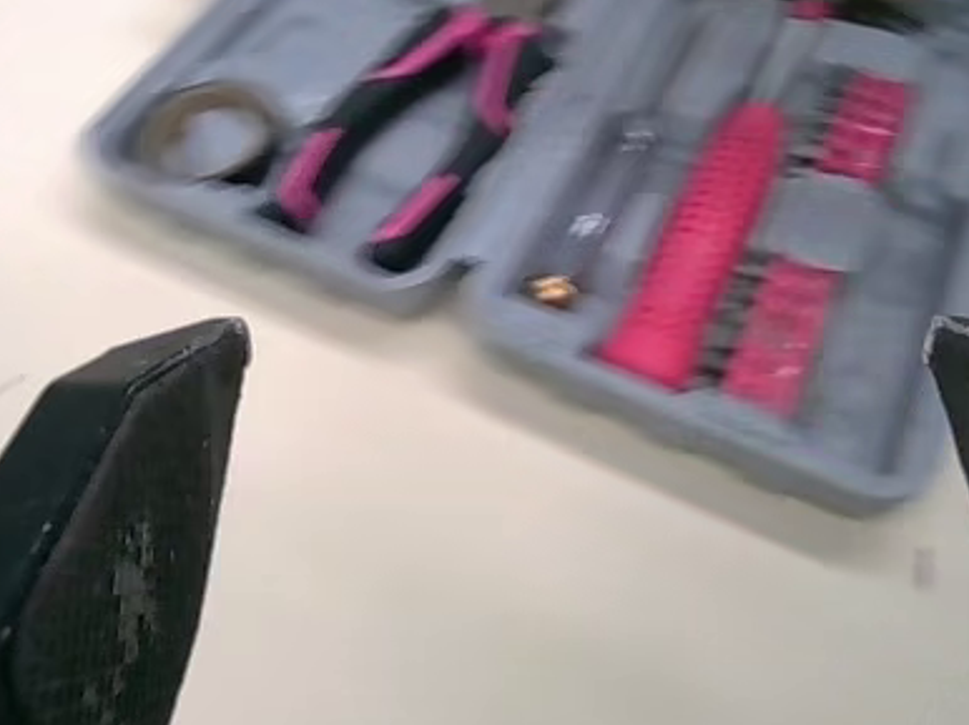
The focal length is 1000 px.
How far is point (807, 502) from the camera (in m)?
0.238
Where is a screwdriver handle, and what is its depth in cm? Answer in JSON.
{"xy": [656, 342], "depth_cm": 24.2}
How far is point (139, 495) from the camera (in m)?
0.073
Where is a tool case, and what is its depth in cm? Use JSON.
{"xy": [872, 247], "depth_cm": 27.7}
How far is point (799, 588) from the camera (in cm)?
22.7
